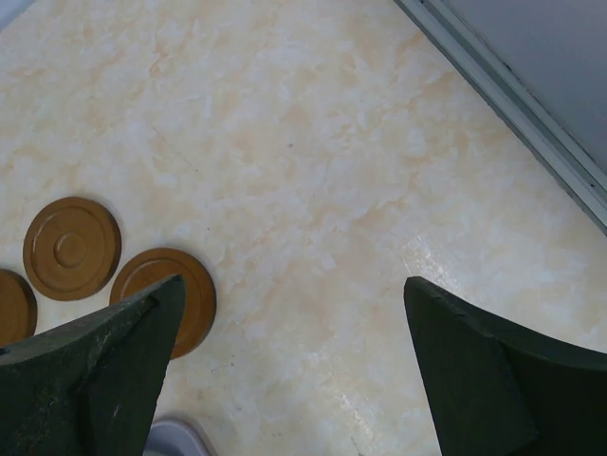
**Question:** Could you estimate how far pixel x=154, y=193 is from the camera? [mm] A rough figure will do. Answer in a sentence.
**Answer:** That's 386 mm.

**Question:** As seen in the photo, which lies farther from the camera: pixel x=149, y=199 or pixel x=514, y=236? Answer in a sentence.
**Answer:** My answer is pixel x=149, y=199.

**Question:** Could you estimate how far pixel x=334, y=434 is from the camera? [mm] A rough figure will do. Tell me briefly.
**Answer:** Around 330 mm.

